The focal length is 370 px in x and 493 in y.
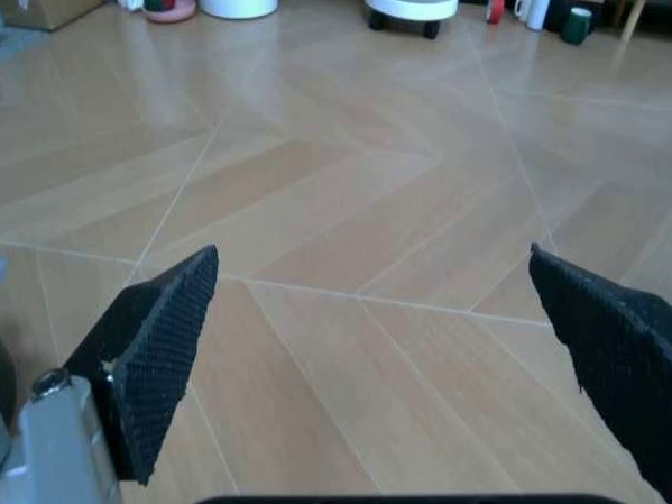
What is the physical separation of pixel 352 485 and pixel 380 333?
0.629 ft

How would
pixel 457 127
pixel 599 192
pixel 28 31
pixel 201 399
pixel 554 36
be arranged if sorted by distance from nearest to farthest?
1. pixel 201 399
2. pixel 599 192
3. pixel 457 127
4. pixel 28 31
5. pixel 554 36

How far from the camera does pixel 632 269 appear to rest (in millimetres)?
720

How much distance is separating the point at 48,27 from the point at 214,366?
53.96 inches

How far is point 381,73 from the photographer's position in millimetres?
1236

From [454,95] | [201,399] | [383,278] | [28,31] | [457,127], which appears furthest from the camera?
[28,31]

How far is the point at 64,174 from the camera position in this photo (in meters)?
0.81

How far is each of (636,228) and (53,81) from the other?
1596 mm

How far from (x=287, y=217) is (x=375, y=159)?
0.27 meters

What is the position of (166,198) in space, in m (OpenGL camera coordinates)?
(-0.366, 0.087, -0.780)

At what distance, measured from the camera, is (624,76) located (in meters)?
1.32

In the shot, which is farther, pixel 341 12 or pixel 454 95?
pixel 341 12

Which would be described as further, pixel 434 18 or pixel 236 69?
pixel 434 18

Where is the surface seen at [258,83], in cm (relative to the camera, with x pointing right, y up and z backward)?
(-24.5, 40.0, -114.8)

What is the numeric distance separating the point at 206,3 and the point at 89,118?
2.444 feet

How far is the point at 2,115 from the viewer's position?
95.8 cm

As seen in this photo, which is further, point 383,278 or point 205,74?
point 205,74

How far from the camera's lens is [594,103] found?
3.854 ft

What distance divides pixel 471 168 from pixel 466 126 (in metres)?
0.18

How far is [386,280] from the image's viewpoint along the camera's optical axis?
0.67 metres

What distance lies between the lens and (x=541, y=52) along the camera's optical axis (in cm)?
144.4

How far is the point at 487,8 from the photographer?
5.866 ft

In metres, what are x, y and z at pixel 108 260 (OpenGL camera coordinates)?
(-0.419, -0.012, -0.661)
